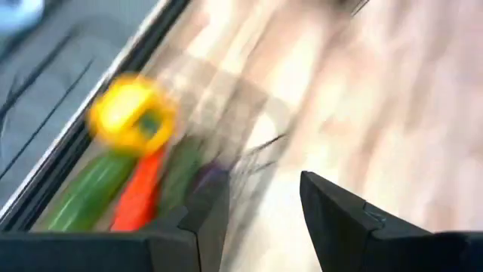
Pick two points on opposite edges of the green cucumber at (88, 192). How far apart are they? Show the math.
Actual span ≈ 4.5 cm
Endpoints: (73, 180), (106, 207)
Span in pixels = √((106 - 73)² + (207 - 180)²) = 43 px
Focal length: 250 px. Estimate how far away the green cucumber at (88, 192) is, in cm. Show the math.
Distance from the camera = focal length · actual span / span in pixels = 250 · 4.5 / 43 = 26.2 cm
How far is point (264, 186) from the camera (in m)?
0.318
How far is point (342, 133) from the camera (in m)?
0.347
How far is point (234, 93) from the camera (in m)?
0.346
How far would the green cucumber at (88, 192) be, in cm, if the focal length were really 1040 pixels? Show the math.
Distance from the camera = focal length · actual span / span in pixels = 1040 · 4.5 / 43 = 108.8 cm
